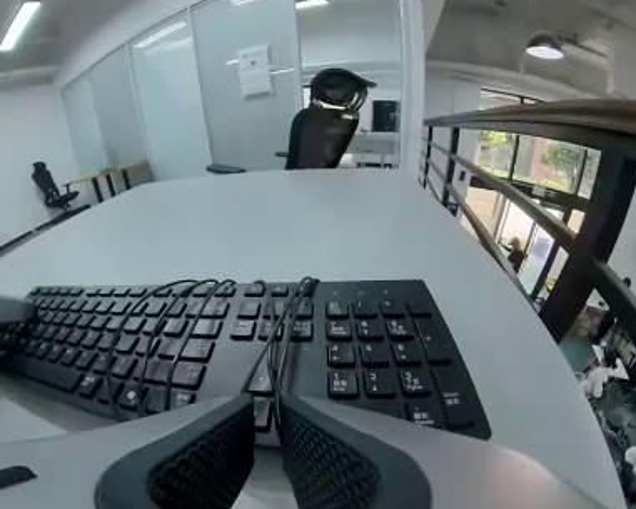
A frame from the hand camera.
Q: what's the real distance point 177,102 to point 84,159
A: It's about 8.2 ft.
Q: what's the real distance point 221,102 to point 151,174
A: It's about 4.7 ft.
Q: what's the real distance point 42,191 to point 82,79
A: It's about 6.3 ft.
Q: What depth would a depth sensor at the camera report for point 221,102?
A: Roughly 7.2 ft from the viewpoint.
